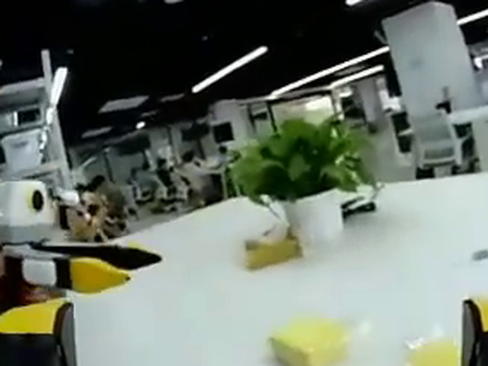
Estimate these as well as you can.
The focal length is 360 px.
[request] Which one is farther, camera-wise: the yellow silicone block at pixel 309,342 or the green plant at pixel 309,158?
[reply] the green plant
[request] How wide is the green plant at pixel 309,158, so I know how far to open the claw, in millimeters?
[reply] roughly 185 mm
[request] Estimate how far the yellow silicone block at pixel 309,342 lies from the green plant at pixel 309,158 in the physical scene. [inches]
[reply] roughly 20.4 in
